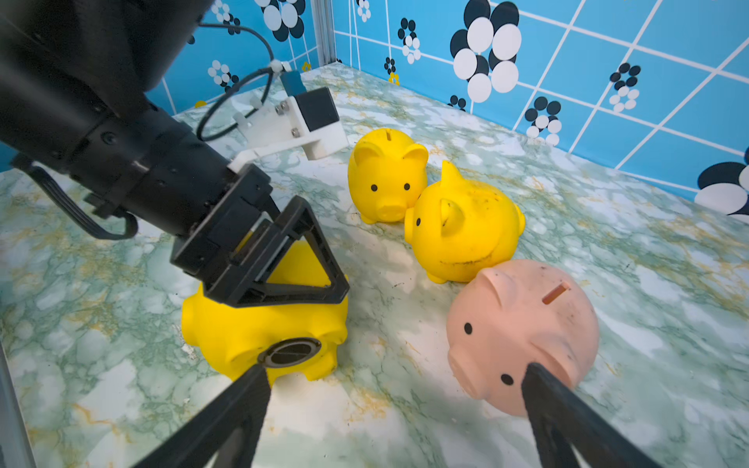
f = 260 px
Prompt: you're the gripper. is the pink bank seen at (x=523, y=323) less than 3 inches from your fingertips?
Response: no

